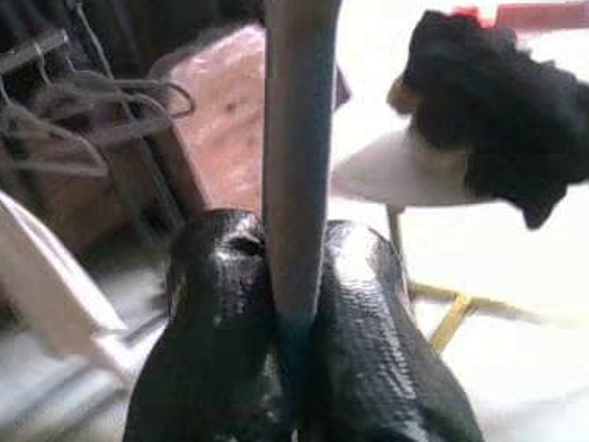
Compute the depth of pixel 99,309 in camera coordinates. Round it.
40 inches

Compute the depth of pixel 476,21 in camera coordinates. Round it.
37 inches

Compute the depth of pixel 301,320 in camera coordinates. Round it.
3 inches

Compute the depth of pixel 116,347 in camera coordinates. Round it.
43 inches

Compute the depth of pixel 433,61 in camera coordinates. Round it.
36 inches

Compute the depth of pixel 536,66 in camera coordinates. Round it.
35 inches

